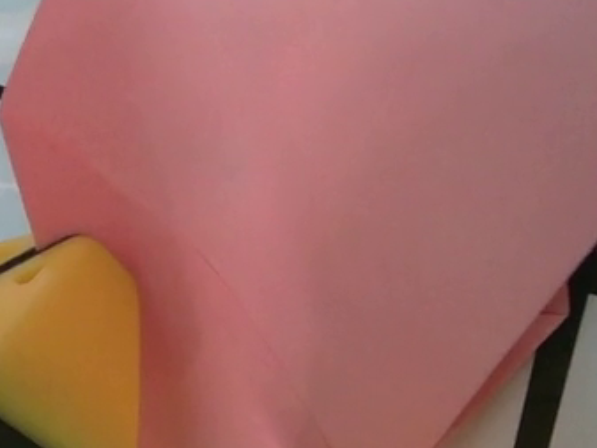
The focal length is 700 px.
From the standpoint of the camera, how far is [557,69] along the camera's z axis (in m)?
0.071

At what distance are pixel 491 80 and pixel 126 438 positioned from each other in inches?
2.75

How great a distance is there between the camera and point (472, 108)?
0.077 metres

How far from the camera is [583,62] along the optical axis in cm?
6.9

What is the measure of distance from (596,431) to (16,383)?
69mm

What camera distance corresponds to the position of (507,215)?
0.076m

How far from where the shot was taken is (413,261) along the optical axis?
0.085 m

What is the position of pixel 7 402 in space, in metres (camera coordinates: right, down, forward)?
(-0.038, 0.023, 0.086)

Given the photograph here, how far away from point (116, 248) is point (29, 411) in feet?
0.114

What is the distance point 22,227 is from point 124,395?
0.342 ft

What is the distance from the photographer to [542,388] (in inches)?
3.07

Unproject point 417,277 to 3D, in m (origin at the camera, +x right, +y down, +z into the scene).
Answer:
(0.014, 0.006, 0.085)

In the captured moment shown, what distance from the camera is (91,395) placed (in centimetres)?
9.8

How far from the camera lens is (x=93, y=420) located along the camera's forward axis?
96mm

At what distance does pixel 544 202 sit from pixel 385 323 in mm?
25

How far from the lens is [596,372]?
7.3 centimetres

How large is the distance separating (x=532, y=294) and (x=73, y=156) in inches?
2.93

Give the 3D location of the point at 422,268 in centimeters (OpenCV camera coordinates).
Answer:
(1.4, 0.5, 8.4)
